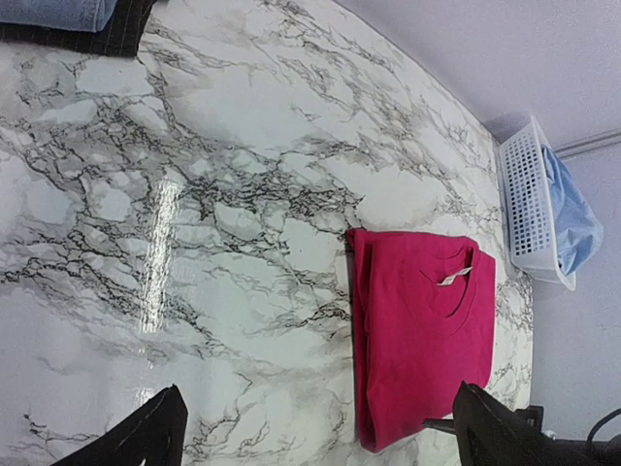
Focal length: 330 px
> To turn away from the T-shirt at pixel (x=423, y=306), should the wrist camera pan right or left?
left
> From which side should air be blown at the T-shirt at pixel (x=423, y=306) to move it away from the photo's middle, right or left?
left
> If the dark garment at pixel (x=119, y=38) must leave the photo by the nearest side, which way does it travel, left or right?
left
